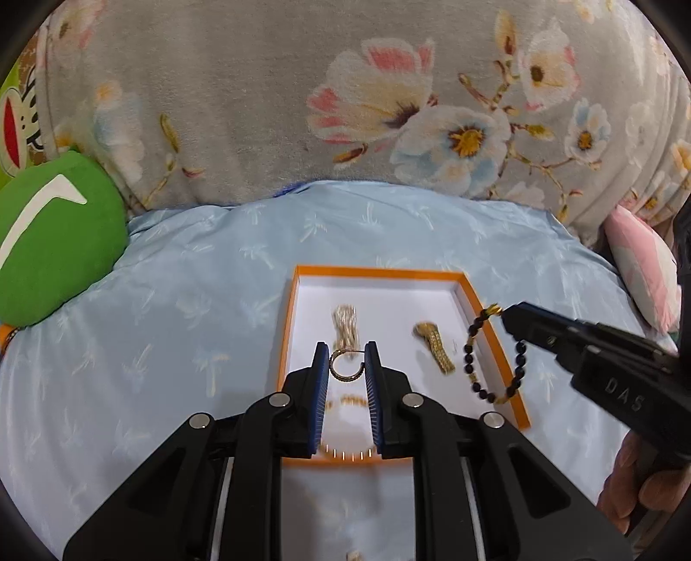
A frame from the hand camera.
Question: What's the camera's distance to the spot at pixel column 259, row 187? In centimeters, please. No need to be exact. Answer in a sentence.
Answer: Relative to the camera, the spot at pixel column 259, row 187 sits at a depth of 41 centimeters.

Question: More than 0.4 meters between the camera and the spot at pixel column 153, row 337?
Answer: no

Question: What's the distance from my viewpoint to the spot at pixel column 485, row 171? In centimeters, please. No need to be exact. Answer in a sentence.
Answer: Along the camera's viewing axis, the spot at pixel column 485, row 171 is 42 centimeters out.

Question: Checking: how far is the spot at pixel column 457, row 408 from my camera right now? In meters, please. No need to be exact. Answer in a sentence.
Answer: From the viewpoint of this photo, the spot at pixel column 457, row 408 is 0.21 meters away.

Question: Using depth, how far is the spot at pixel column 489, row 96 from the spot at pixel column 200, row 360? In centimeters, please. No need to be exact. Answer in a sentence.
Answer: The estimated distance from the spot at pixel column 200, row 360 to the spot at pixel column 489, row 96 is 53 centimeters.

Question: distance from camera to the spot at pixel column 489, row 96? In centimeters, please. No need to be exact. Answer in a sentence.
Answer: The estimated depth of the spot at pixel column 489, row 96 from the camera is 30 centimeters.

